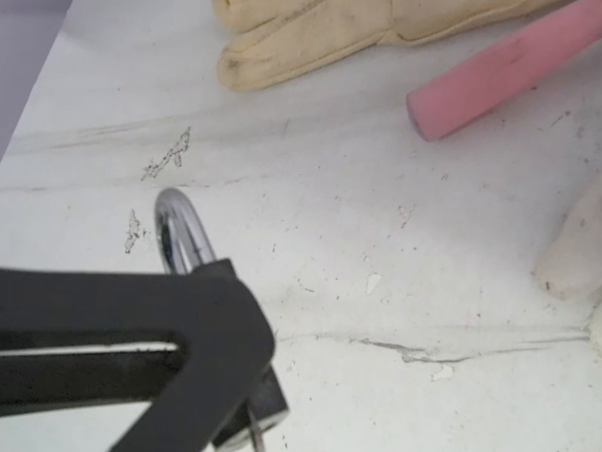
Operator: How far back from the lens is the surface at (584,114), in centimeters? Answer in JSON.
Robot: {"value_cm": 25.4}
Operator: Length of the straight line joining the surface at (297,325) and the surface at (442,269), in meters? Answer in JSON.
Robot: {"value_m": 0.083}
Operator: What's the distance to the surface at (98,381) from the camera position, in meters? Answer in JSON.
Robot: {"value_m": 0.108}
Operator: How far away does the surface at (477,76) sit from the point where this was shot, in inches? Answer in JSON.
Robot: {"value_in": 10.0}
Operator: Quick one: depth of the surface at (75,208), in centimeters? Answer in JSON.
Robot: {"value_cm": 39.8}
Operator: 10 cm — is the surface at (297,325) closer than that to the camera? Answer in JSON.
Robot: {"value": false}
